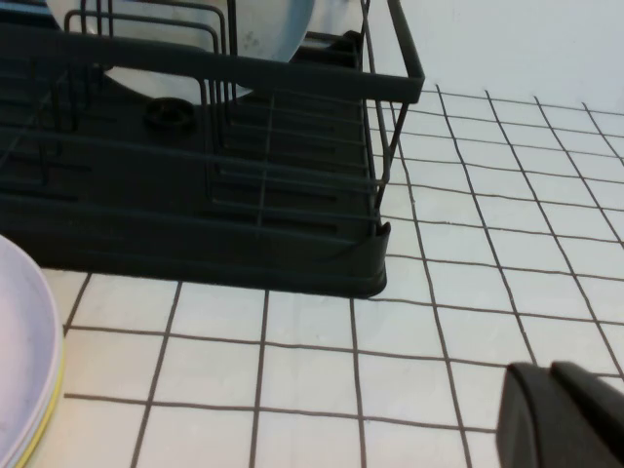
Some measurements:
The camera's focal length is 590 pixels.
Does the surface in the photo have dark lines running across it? Yes, it does.
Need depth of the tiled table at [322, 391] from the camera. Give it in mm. 312 millimeters, roughly.
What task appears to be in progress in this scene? The gripper appears to be working at a dish rack, possibly to load or unload dishes.
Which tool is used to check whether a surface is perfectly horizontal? A spirit level.
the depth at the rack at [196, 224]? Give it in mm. It's 340 millimeters away.
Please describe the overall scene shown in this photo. A black dish rack holding a pale, rounded dish stands on a white tiled surface with dark grout lines. Part of another pale, round item is visible at the left edge. A dark, blurry part of the gripper appears in the lower right corner.
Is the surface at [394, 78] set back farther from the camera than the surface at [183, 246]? No.
